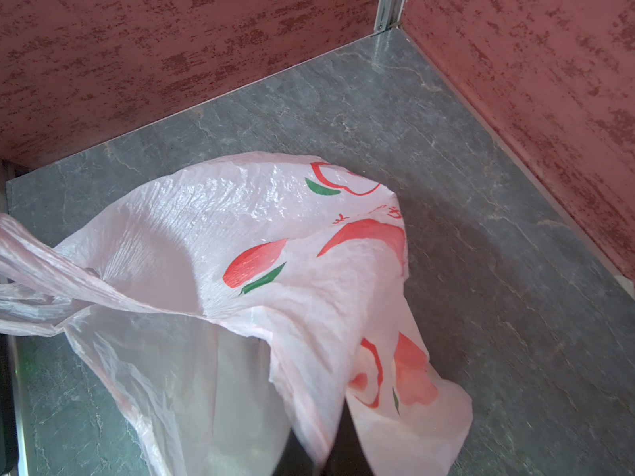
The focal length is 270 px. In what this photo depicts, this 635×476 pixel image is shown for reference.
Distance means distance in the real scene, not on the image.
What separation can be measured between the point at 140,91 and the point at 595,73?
0.634 metres

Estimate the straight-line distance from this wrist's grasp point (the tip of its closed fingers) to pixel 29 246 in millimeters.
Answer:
183

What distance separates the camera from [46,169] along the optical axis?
1.336ft

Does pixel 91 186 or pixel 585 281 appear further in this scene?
pixel 91 186

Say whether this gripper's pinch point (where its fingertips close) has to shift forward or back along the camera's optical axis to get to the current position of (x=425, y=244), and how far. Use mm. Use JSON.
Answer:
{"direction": "forward", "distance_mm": 275}

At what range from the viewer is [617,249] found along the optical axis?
1.199 feet

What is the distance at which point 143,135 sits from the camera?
428 mm

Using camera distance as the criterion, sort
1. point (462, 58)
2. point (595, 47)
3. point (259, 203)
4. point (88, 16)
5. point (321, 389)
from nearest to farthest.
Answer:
point (321, 389) → point (259, 203) → point (595, 47) → point (88, 16) → point (462, 58)

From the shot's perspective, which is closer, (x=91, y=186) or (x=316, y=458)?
(x=316, y=458)

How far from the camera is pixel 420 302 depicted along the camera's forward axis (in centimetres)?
34.6

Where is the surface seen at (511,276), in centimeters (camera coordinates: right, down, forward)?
(25.8, 4.8, 35.7)

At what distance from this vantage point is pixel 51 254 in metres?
0.162

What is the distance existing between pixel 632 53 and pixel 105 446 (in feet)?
2.238

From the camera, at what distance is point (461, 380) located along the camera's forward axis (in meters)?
0.317

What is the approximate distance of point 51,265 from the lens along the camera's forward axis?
16.2 cm

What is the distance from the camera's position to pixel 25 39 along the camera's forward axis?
32.5cm

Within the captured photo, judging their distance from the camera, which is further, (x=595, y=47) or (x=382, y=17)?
(x=382, y=17)

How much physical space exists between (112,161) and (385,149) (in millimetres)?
424

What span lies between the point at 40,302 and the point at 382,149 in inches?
16.39

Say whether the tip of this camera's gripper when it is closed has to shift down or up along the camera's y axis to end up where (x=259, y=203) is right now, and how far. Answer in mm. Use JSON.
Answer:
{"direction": "up", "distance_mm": 78}

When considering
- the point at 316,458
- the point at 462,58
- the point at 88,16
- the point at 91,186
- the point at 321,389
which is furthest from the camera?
the point at 462,58

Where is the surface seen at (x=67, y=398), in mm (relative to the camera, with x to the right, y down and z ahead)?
(-287, 172, 311)

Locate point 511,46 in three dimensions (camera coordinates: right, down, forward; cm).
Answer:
(27.6, -25.5, 37.4)

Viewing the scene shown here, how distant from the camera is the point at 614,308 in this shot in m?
0.345

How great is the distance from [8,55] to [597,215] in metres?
0.797

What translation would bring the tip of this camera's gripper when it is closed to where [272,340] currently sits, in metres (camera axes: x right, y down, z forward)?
(-0.016, -0.011, 0.009)

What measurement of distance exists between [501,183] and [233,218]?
15.42 inches
